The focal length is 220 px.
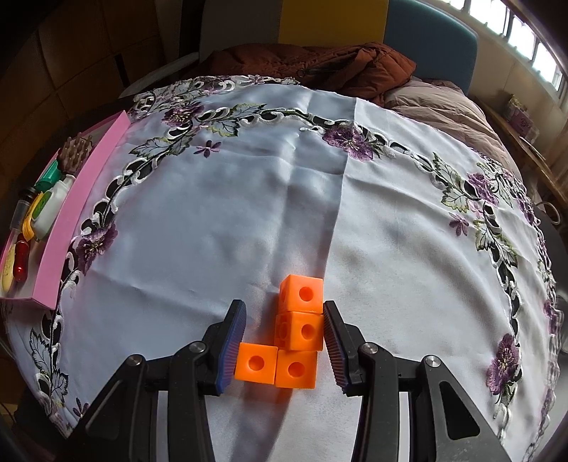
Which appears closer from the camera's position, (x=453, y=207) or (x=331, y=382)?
(x=331, y=382)

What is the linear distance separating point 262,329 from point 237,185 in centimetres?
11.3

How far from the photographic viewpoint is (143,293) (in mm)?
125

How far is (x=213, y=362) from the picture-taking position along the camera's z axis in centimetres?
7.1

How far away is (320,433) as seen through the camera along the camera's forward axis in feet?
0.29

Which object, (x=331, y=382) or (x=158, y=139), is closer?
(x=331, y=382)

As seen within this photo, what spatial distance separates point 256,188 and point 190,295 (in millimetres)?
95

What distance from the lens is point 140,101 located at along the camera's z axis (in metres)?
0.27

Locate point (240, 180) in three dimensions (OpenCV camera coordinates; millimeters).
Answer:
(-34, -56, 172)

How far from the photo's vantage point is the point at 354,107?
0.798 feet

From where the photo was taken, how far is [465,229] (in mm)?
163

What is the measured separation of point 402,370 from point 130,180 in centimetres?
26.8

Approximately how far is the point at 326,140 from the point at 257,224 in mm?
126

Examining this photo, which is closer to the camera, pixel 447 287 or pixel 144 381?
pixel 144 381

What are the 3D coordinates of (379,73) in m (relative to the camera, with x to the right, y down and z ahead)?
(0.236, -0.428, 0.363)

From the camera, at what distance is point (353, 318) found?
12.5 cm

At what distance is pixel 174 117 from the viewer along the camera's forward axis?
0.769ft

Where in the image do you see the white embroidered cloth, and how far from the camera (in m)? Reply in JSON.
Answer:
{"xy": [249, 178], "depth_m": 0.173}
